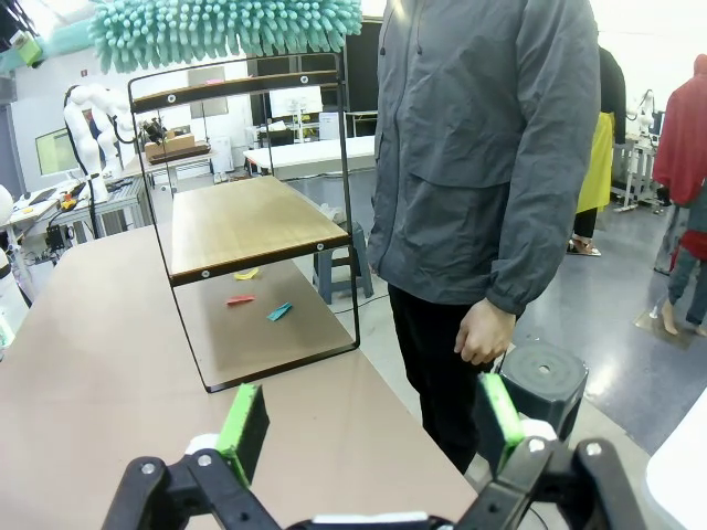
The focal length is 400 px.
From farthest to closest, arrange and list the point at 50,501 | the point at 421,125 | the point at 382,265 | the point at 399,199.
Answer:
1. the point at 382,265
2. the point at 399,199
3. the point at 421,125
4. the point at 50,501

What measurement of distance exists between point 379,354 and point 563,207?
5.062 feet

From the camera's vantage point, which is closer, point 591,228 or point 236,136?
point 591,228

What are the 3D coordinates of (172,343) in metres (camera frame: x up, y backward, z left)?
(-0.102, -0.546, 0.272)

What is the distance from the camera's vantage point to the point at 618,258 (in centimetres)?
252.2

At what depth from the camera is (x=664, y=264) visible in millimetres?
2249

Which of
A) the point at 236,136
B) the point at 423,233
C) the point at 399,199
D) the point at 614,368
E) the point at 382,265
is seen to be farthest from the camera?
the point at 236,136

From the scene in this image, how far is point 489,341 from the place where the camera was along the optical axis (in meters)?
0.500

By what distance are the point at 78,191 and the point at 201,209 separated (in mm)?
2232

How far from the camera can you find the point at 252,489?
0.332 m

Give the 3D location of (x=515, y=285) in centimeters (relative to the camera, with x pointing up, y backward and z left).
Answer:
(-1.3, -47.8, -20.4)

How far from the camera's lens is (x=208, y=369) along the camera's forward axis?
1.622 feet

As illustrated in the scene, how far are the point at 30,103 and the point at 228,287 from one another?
569.9cm

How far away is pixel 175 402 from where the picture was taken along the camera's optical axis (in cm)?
43.8

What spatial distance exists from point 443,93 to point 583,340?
66.81 inches

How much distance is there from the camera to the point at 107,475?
33.1 centimetres

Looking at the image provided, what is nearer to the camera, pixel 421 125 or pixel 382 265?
pixel 421 125

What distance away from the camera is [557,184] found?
1.442ft

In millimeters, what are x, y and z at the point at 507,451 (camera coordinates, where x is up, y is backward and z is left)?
(-50, -99, -43)

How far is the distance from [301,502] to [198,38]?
1.449 feet

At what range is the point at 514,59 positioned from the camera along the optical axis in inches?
18.04

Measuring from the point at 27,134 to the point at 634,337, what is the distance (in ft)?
21.975

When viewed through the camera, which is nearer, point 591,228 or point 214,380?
point 214,380
